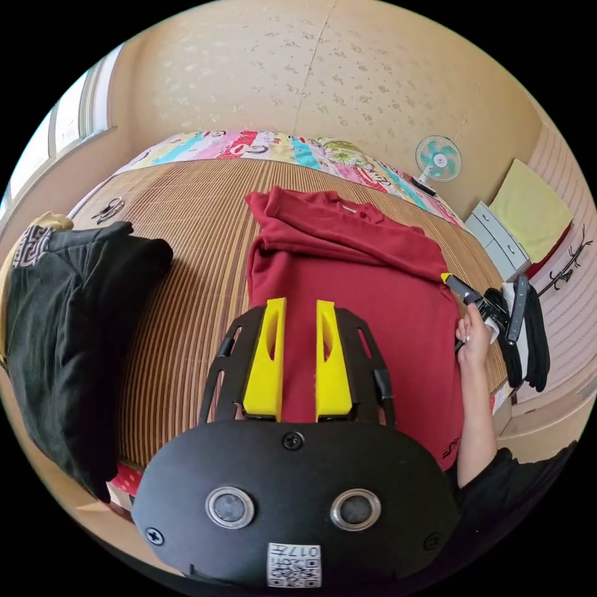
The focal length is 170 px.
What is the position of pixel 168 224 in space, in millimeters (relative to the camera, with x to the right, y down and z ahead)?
(-276, -166, 282)

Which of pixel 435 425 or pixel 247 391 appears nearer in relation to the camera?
pixel 247 391

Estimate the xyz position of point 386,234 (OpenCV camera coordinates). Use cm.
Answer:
(20.7, -16.9, 37.5)

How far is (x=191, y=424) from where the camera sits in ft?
0.46

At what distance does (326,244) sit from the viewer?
0.963ft

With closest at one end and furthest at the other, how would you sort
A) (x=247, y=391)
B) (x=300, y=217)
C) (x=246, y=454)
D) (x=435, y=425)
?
(x=246, y=454)
(x=247, y=391)
(x=435, y=425)
(x=300, y=217)

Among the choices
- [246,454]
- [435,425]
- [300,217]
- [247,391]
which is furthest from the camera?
[300,217]

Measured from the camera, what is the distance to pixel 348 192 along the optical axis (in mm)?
522

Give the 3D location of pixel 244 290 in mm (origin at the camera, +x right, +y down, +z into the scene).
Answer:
(-81, -20, 241)

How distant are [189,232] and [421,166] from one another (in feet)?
5.15

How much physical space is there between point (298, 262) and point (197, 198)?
32.2cm

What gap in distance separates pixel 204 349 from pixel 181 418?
0.09 m

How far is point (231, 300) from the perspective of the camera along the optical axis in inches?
8.99

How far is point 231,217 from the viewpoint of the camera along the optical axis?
320mm

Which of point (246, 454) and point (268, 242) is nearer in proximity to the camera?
point (246, 454)

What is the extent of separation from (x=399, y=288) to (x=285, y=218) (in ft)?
0.83

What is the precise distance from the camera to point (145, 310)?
0.19m

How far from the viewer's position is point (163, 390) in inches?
5.93

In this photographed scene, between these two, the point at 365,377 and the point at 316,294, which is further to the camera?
the point at 316,294

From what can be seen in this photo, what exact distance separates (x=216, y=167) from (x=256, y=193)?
33.3cm

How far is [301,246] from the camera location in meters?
0.28

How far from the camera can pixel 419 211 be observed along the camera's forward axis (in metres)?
0.63

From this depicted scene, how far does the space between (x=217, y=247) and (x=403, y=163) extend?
159.4 centimetres
